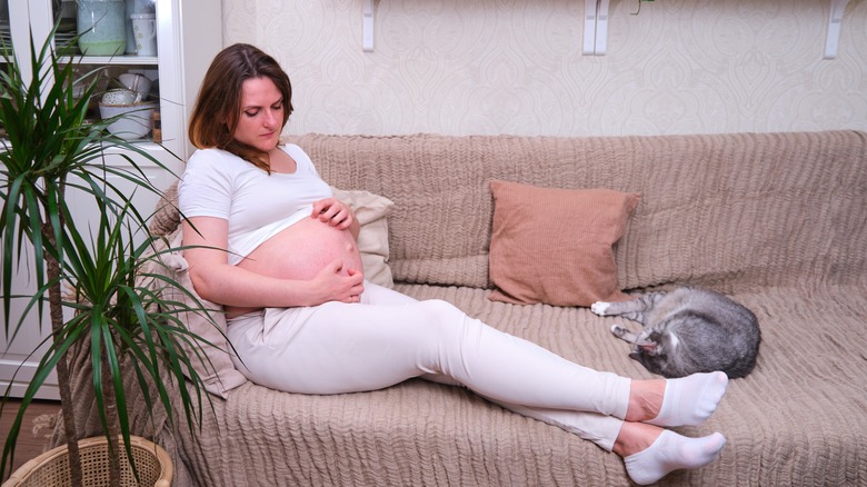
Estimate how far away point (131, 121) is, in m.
2.273
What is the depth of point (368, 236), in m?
2.127
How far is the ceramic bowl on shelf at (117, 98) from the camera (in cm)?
223.4
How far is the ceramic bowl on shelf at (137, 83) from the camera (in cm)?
223.0
